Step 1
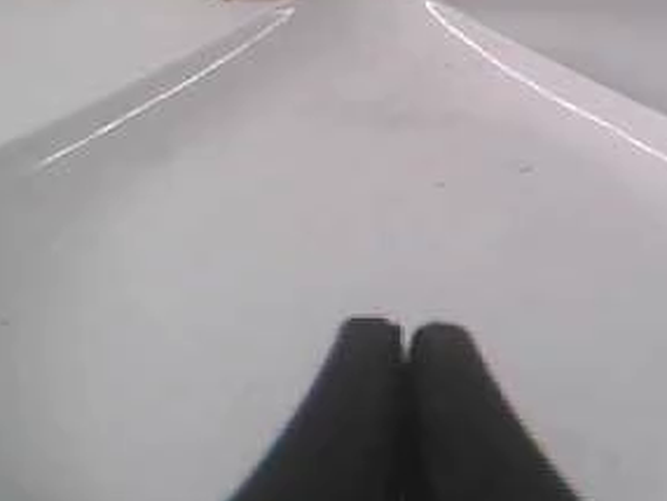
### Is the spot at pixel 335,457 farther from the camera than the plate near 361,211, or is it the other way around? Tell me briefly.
The plate near 361,211 is more distant.

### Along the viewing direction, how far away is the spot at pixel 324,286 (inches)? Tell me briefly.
Maybe 14.4 inches.

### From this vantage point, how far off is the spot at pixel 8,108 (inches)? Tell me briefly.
Roughly 17.2 inches.

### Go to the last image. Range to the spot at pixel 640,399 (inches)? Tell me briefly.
I'd say 13.1 inches.

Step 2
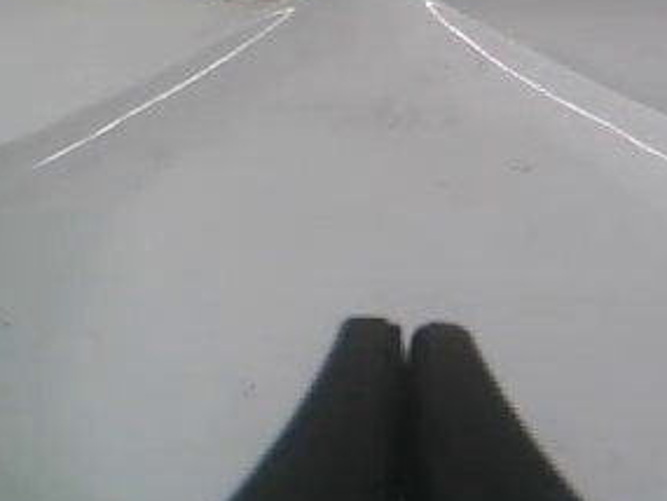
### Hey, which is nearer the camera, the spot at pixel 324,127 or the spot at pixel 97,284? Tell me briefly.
The spot at pixel 97,284 is closest.

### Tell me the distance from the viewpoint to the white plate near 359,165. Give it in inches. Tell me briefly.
About 16.0 inches from the camera.

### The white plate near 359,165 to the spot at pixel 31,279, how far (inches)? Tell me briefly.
Looks like 4.6 inches.

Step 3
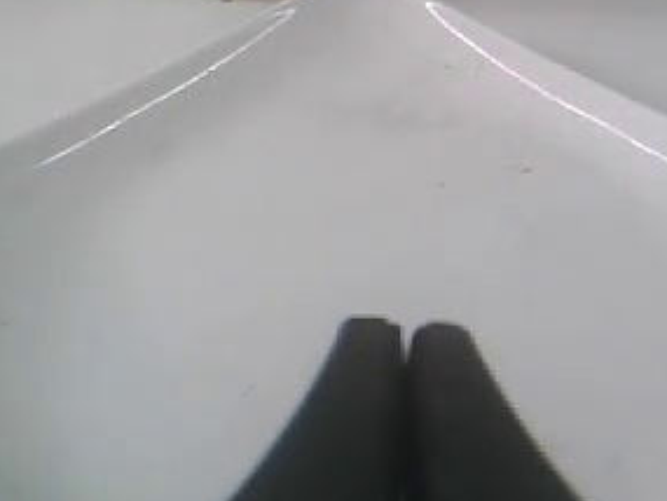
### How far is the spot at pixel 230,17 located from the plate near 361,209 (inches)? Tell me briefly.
Around 5.5 inches.

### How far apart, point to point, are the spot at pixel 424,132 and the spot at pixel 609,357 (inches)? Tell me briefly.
It's about 4.6 inches.

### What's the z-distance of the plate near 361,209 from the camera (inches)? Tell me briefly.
15.4 inches from the camera.

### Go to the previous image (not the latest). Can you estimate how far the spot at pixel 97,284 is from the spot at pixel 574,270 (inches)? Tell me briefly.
The distance is about 5.9 inches.

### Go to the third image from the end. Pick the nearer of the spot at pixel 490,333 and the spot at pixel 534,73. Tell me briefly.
Going with the spot at pixel 490,333.

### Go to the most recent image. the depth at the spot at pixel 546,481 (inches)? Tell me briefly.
Maybe 3.4 inches.

